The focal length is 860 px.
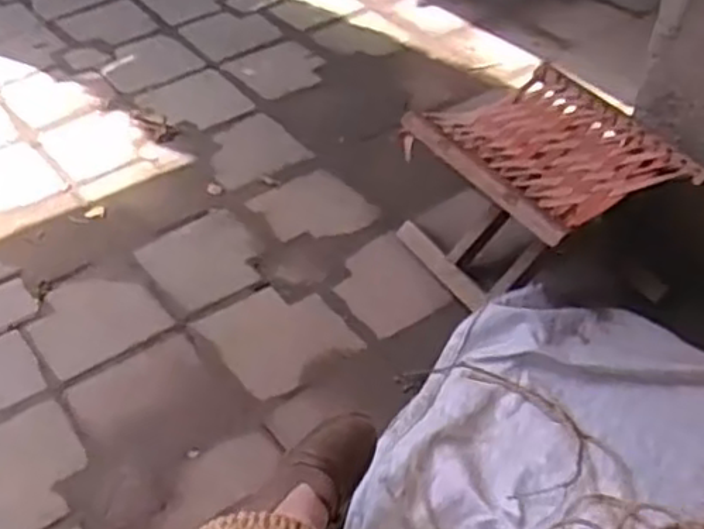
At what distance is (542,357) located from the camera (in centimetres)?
116.0

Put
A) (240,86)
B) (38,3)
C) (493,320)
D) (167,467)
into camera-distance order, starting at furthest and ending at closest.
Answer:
(38,3), (240,86), (493,320), (167,467)

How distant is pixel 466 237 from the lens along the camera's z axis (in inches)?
52.08

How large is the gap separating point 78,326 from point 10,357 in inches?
4.22

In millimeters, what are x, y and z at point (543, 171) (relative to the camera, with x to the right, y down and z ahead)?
(248, -120, 1146)

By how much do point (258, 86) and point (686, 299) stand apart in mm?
948

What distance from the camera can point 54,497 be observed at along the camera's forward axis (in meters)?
1.025

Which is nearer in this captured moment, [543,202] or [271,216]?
[543,202]

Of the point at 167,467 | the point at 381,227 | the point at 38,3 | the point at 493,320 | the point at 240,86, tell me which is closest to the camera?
the point at 167,467

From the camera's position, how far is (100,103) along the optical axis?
1736 mm

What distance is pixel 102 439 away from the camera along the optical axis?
1.093 meters

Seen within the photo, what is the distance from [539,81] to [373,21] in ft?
2.528

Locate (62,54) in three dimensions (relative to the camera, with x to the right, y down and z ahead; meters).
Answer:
(-0.640, -0.463, 1.872)

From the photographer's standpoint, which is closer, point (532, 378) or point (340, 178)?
point (532, 378)

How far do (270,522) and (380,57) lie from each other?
151.7cm

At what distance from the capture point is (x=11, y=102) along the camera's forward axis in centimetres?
174.2

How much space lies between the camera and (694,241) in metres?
1.232

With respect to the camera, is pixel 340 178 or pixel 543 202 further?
pixel 340 178

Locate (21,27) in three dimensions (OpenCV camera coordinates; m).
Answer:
(-0.777, -0.557, 1.989)

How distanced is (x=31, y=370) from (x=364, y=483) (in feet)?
1.689

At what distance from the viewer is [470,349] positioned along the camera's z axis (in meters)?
1.184

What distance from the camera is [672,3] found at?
44.72 inches

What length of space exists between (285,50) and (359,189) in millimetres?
571
